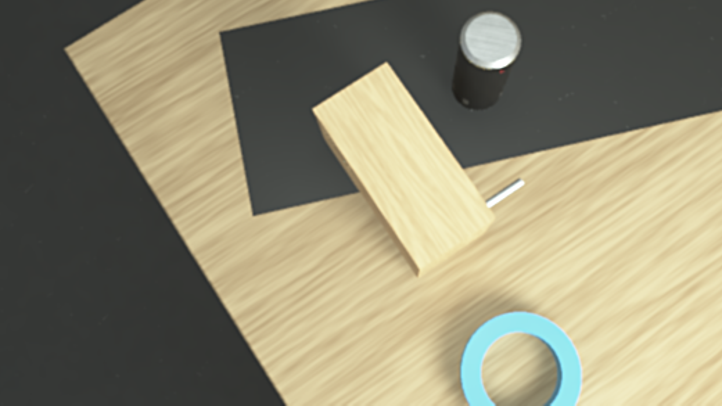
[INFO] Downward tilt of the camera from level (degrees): 80 deg
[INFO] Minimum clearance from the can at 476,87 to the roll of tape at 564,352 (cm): 20.7 cm
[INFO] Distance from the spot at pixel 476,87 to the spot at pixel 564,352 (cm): 26.1 cm
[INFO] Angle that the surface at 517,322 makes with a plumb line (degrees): 90 deg
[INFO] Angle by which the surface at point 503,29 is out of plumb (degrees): 89 deg
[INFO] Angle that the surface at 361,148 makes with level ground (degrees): 0 deg
